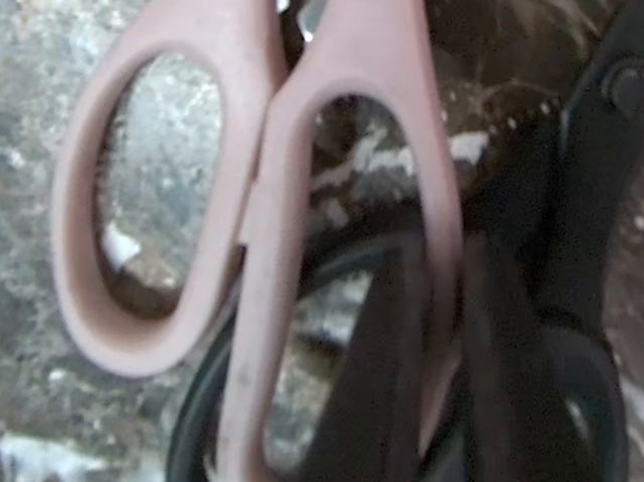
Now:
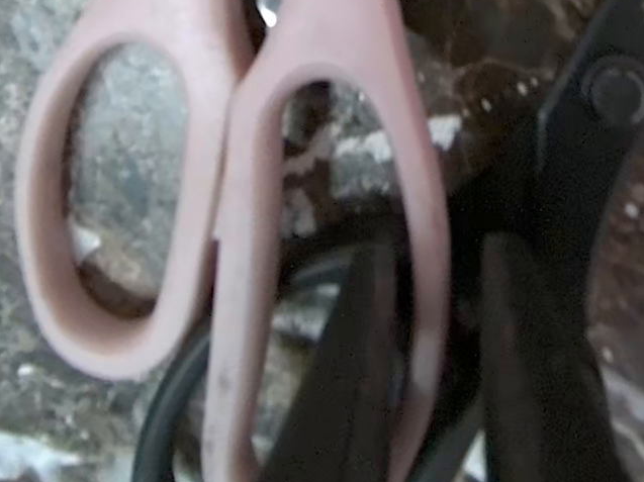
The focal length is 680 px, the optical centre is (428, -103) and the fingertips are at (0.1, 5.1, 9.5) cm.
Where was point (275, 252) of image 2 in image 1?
[300, 253]
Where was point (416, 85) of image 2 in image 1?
[442, 100]
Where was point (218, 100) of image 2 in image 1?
[254, 109]
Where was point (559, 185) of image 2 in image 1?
[577, 182]
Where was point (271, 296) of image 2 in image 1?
[293, 294]
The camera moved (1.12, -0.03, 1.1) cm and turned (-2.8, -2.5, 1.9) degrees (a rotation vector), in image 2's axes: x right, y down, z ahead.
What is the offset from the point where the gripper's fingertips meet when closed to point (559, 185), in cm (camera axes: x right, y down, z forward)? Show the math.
Same point in image 1: (577, 182)
Lens distortion: small
With the camera's turn undone = (577, 182) rotated by (2.8, 2.5, -1.9) degrees = (614, 141)
Parallax in x = 614 - 559 = 55 px
Pixels from centre = 614 - 428 = 186 px
Depth = (focal length * move right - pixels from centre * move ahead) / parallax = (680 * 1.12 - 186 * 1.1) / 55 = (761.6 - 204.6) / 55 = 557 / 55 = 10.1 cm
Right of the camera ~ 2.0 cm
Down from the camera ~ 4.0 cm
Offset = (right, down, depth) - fingertips = (2.0, 4.0, 10.1) - (0.1, 5.1, 9.5) = (1.9, -1.1, 0.6) cm
Between the fingers? maybe
